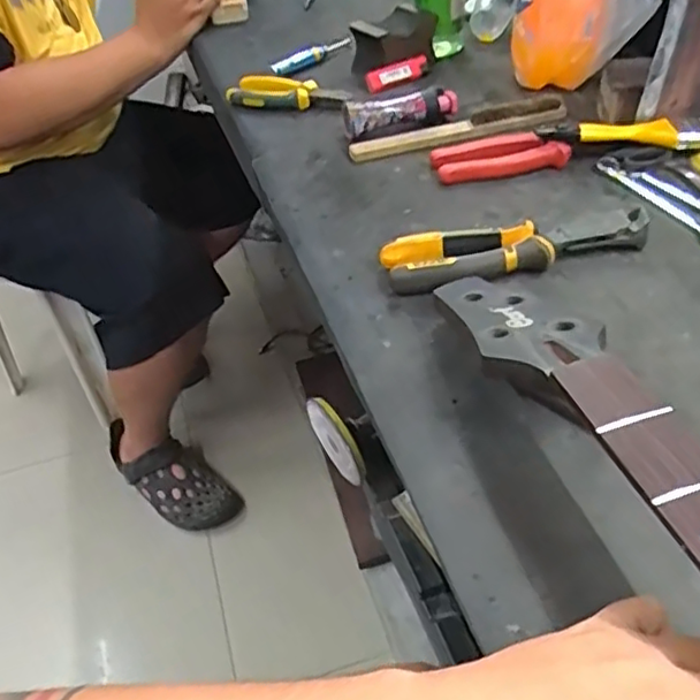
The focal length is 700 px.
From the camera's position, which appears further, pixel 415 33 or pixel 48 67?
pixel 48 67

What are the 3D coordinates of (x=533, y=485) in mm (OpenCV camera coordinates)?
(109, 80, 412)

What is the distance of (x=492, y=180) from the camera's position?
0.659 m

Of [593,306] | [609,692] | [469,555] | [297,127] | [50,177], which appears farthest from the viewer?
[50,177]

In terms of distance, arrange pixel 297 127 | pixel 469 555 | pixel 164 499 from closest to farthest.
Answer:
pixel 469 555 → pixel 297 127 → pixel 164 499

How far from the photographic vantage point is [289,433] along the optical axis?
1.391 metres

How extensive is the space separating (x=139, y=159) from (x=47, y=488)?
0.682m

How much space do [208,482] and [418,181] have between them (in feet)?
2.696

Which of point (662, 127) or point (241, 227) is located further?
point (241, 227)

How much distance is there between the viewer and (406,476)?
0.428 m

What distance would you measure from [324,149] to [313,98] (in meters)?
0.124

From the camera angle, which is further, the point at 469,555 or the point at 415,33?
the point at 415,33

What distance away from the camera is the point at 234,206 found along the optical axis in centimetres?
137.6

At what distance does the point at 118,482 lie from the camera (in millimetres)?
1373

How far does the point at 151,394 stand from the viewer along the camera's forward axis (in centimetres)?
120.6

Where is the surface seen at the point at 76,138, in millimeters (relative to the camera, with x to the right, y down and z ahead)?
(-441, -340, 1122)

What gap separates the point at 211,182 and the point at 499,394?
1.011 m

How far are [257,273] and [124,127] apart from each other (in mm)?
654

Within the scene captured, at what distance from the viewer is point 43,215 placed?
3.335 feet

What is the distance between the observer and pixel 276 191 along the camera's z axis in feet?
2.275

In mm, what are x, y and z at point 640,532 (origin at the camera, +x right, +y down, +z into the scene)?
(160, 101, 383)

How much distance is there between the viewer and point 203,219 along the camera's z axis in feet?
4.413

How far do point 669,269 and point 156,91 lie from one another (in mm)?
1904
